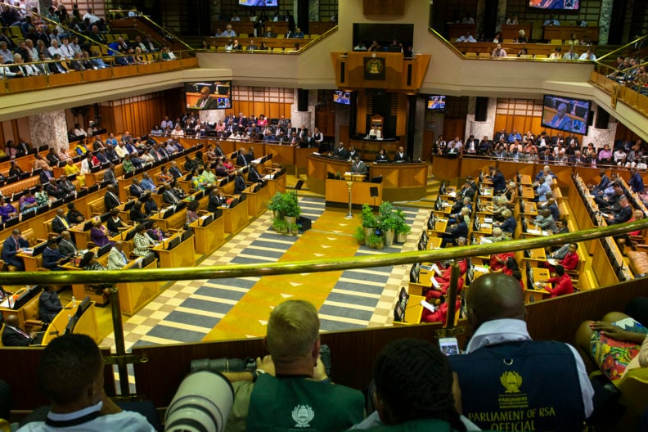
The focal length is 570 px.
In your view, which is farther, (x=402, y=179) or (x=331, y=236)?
(x=402, y=179)

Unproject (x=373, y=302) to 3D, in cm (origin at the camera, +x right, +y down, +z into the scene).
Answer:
(87, 152, 996)

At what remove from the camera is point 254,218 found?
14.8 metres

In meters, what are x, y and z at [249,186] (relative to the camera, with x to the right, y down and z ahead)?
(-1.99, -0.78, 15.18)

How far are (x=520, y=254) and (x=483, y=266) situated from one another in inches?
54.9

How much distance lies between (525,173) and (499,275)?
16235mm

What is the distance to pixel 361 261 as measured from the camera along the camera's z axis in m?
2.19

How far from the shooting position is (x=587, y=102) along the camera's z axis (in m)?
16.4

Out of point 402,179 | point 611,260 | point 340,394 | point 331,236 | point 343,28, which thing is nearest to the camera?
point 340,394

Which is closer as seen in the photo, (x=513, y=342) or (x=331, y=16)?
(x=513, y=342)

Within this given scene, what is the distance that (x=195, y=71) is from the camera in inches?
813

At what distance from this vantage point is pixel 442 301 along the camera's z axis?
6.61 m

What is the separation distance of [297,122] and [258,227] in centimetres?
995

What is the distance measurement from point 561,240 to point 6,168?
17165mm

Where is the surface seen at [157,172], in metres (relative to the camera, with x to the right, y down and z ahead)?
(-4.85, -1.27, 16.45)

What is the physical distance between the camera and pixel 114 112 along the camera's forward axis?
21.9 meters

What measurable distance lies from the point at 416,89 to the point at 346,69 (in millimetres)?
2406

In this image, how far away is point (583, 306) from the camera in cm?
269

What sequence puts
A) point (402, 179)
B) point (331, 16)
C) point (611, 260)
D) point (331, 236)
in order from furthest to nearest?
1. point (331, 16)
2. point (402, 179)
3. point (331, 236)
4. point (611, 260)

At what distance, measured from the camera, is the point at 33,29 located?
17.2 m

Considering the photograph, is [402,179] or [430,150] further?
[430,150]

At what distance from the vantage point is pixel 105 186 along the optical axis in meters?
13.9

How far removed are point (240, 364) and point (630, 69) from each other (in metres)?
14.3
